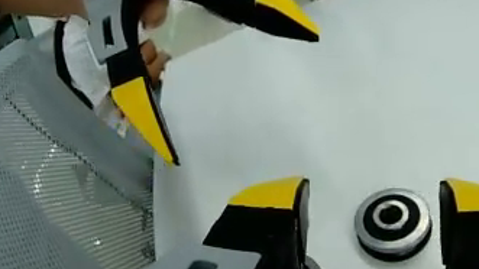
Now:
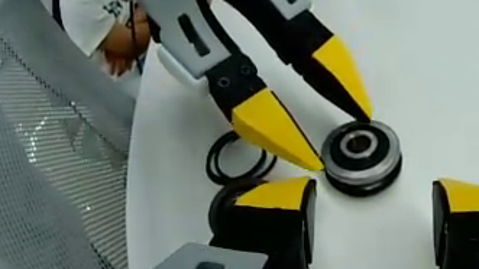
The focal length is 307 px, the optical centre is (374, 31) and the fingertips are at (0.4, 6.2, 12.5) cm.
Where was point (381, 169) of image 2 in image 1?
[413, 238]
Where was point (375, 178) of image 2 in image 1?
[407, 247]
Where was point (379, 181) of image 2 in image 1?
[411, 248]
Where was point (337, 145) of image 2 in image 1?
[370, 215]
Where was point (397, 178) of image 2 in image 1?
[427, 241]
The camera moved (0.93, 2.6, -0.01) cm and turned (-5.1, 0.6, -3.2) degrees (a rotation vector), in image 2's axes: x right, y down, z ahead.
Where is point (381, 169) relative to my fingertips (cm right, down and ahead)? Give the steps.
Match in image 1: (413, 238)
Lens distortion: too large to triangulate
Depth by eye ≈ 13.8 cm
Right of the camera ≈ 0.3 cm
Down from the camera ≈ 6.7 cm
Offset = (right, down, depth) - fingertips = (0.3, 6.7, 13.8) - (0.4, 6.2, 12.5) = (-0.1, 0.5, 1.3) cm
If I closed now, would that point be between the fingertips? maybe
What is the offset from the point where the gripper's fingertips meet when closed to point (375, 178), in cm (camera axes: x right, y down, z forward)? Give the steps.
Match in image 1: (407, 247)
Lens distortion: too large to triangulate
Depth by eye ≈ 13.7 cm
Right of the camera ≈ 0.1 cm
Down from the camera ≈ 7.1 cm
Offset = (right, down, depth) - fingertips = (0.1, 7.1, 13.7) - (0.4, 6.2, 12.5) = (-0.3, 0.9, 1.2) cm
If I closed now, would that point be between the fingertips? maybe
